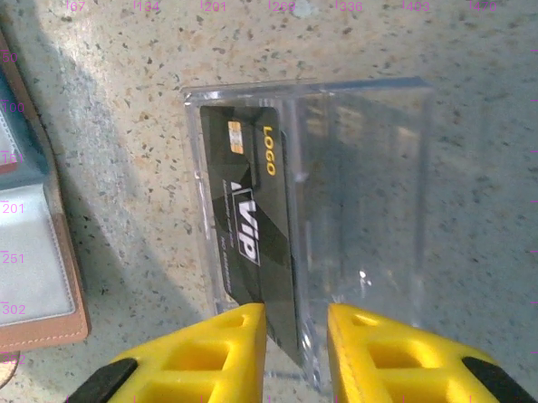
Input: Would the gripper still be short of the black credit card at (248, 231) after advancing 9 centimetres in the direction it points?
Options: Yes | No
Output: No
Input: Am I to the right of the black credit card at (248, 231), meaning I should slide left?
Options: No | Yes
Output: Yes
